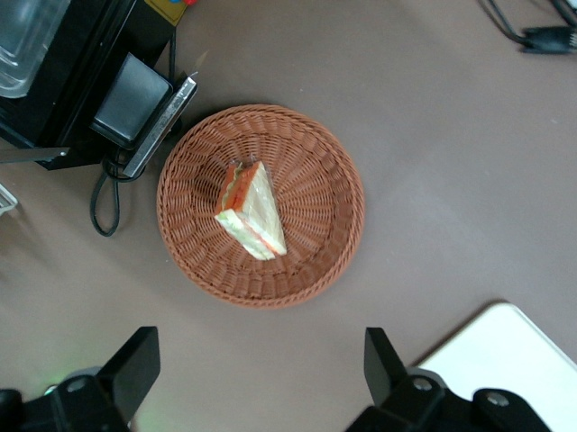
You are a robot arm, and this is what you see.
round reddish-brown basket position in the image:
(333, 244)
lens-to-point (483, 371) distance (centimetres):
59.3
viewer distance to the sandwich (centimetres):
42.7
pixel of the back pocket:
Not in the image
point (86, 215) ↔ point (333, 132) distance (centimetres):
41.5
